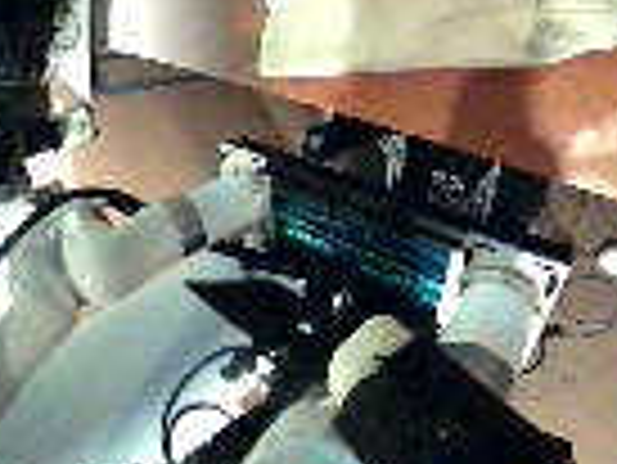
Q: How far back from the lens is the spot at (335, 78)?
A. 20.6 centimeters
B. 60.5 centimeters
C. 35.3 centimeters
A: C.
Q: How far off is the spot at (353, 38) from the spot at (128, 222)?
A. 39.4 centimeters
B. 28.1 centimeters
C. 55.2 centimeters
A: A.
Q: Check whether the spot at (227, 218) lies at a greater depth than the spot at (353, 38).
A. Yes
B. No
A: A.
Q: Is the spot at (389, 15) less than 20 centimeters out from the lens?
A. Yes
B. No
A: B.
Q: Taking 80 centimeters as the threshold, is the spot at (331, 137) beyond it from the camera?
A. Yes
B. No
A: B.
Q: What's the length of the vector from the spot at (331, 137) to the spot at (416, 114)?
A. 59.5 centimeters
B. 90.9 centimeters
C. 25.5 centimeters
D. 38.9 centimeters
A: C.
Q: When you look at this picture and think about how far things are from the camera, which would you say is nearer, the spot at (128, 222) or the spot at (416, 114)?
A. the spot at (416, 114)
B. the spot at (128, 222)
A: A.
